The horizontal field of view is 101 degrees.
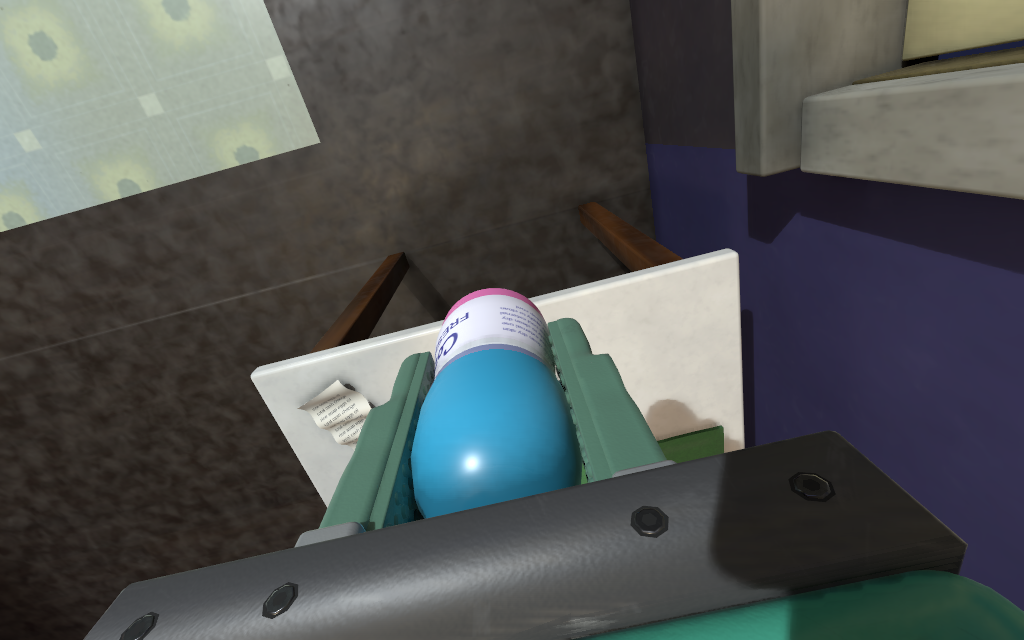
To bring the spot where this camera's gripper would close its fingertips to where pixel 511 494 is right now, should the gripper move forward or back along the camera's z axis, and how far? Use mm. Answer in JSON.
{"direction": "back", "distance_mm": 68}

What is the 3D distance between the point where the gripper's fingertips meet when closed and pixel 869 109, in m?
0.312

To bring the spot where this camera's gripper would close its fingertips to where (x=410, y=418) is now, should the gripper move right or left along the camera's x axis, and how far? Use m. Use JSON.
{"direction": "left", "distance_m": 0.021}

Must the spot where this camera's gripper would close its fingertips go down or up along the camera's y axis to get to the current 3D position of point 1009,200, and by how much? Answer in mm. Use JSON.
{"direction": "up", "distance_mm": 84}

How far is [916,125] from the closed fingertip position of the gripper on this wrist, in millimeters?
295

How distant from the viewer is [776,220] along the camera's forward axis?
0.473 metres

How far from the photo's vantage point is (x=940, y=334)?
1.029 ft

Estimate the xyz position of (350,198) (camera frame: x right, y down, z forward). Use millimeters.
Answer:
(-314, -236, 828)

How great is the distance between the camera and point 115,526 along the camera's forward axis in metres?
1.132

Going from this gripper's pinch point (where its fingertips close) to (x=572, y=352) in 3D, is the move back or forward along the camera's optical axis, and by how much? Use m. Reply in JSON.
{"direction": "back", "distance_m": 0.029}

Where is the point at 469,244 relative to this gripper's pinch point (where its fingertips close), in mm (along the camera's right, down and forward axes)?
(-82, -170, 725)

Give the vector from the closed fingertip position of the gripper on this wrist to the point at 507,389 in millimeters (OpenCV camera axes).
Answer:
(5, 1, -55)

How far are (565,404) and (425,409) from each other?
3.5cm

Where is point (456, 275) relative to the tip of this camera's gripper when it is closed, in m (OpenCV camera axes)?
(-0.112, -0.109, 0.750)

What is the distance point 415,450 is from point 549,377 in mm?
37

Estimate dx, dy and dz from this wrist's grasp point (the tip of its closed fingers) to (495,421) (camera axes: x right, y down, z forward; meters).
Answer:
(0.002, 0.007, -0.063)

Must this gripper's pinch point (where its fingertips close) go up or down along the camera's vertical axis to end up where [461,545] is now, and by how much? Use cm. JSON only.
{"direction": "down", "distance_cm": 1.7}

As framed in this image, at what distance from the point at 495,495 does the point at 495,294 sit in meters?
0.081

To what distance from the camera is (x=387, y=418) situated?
11.4cm

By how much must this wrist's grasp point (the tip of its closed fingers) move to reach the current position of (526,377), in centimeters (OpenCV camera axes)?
(0.9, 0.0, -4.9)
